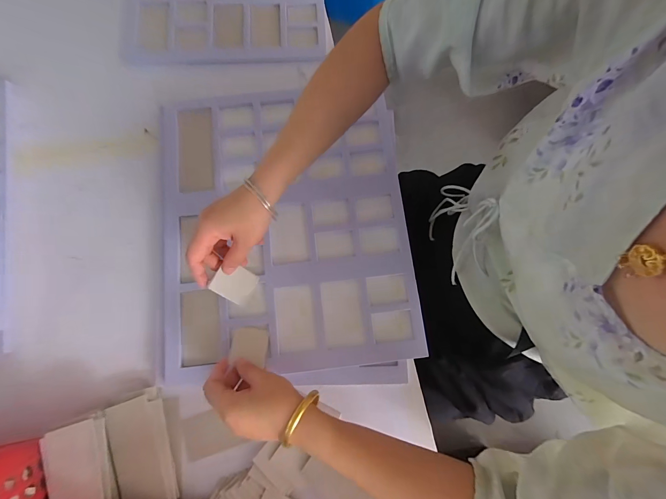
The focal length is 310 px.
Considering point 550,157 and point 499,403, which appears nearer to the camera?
point 550,157

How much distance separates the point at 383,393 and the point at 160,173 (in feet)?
1.583

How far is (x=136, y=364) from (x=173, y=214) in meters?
0.219

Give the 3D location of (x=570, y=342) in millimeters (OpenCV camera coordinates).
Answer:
(187, 73, 243)

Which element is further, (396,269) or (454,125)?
(454,125)

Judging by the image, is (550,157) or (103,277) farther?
(103,277)

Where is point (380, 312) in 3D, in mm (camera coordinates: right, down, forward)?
(66, 87, 428)

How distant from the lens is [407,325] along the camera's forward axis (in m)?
0.423

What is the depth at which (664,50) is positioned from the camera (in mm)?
176

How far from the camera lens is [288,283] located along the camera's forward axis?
1.429 feet

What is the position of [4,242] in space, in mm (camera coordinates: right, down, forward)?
(-460, -10, 434)

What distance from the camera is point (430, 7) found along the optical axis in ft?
0.869

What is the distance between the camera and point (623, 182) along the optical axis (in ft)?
0.658

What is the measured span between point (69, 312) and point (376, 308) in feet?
1.430

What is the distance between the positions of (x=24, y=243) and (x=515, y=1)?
24.97 inches

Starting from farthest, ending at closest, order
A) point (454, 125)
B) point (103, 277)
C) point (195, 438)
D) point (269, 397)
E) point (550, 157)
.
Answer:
point (454, 125) → point (103, 277) → point (195, 438) → point (269, 397) → point (550, 157)

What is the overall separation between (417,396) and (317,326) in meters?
0.169

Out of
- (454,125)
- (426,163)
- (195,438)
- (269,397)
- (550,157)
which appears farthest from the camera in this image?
(426,163)

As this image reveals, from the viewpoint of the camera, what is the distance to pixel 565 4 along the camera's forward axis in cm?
19.9

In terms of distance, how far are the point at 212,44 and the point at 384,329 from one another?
0.565 metres

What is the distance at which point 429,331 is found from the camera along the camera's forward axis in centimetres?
48.8

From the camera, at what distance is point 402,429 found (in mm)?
424

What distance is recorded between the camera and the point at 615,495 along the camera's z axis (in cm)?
20.4
